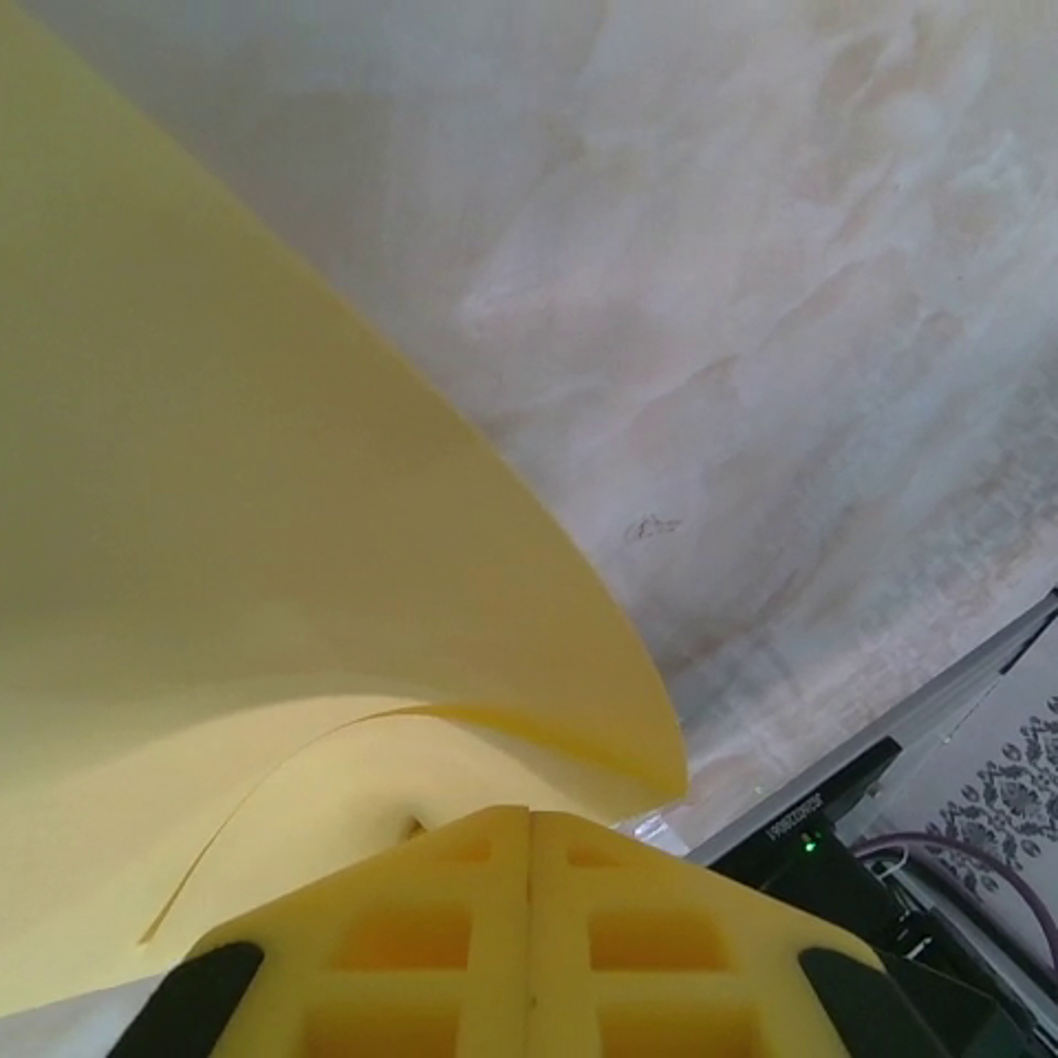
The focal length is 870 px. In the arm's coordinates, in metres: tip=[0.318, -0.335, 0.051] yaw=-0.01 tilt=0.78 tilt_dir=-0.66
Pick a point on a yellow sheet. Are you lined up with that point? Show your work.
Yellow sheet: at (201, 618)
Spot straight below the gripper: (399, 684)
Gap right in the picture ≈ -0.017 m
Gap up in the picture ≈ 0.026 m
Picture right, in the arm's axes = (cos(yaw), sin(yaw)) = (cos(-0.01), sin(-0.01)) = (1.000, -0.010)
Picture up, in the arm's axes = (-sin(yaw), cos(yaw)) = (0.010, 1.000)
Move = gap right * picture right + gap up * picture up = -0.017 * (1.000, -0.010) + 0.026 * (0.010, 1.000) = (-0.017, 0.026) m
Target = tip + move = (0.318, -0.335) + (-0.017, 0.026) = (0.301, -0.309) m
Length of the move = sqrt((-0.017)^2 + 0.026^2) = 0.031 m
Lined up (within 0.02 m)? 0.031 >= 0.02, so no
